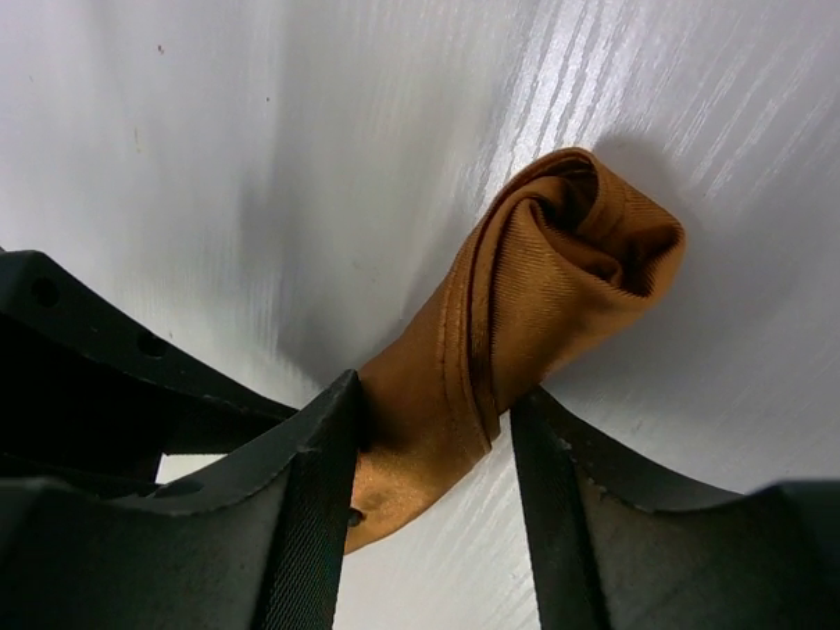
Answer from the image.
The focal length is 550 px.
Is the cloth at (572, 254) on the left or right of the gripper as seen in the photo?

right

